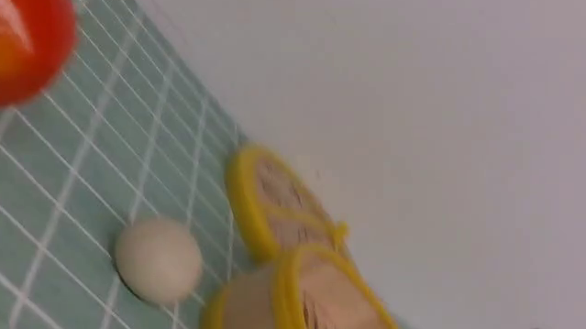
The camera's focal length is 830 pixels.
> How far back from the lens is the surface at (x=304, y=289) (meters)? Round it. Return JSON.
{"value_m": 0.59}
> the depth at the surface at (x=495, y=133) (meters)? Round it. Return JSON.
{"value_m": 0.80}
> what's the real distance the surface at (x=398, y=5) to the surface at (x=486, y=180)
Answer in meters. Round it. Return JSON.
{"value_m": 0.20}
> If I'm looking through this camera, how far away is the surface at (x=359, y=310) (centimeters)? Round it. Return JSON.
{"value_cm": 62}
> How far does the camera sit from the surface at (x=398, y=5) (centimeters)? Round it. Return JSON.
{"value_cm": 74}
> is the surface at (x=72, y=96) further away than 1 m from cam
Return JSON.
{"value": false}
